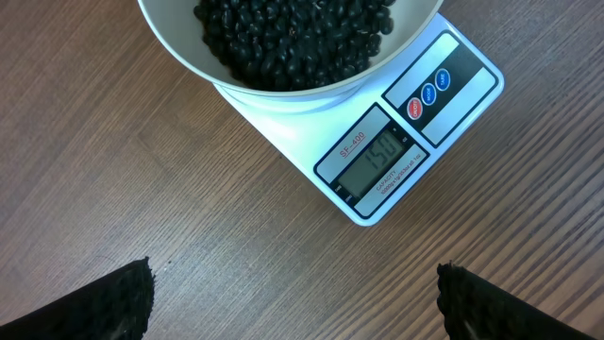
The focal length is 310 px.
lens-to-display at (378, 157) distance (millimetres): 223
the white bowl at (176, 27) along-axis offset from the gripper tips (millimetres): 126
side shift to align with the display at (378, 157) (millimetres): right 55
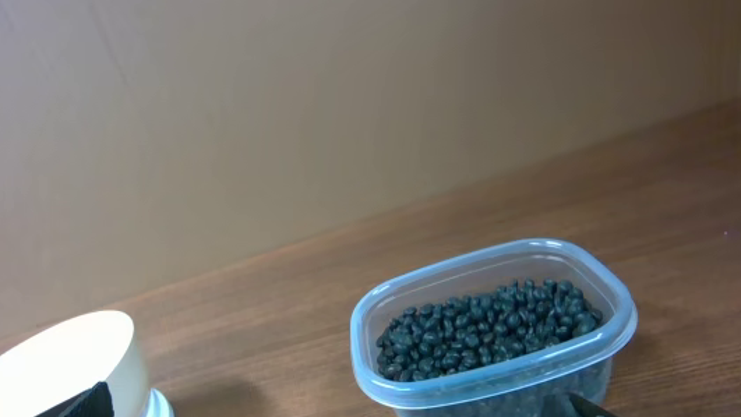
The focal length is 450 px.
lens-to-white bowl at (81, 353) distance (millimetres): 400
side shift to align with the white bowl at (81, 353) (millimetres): left 226
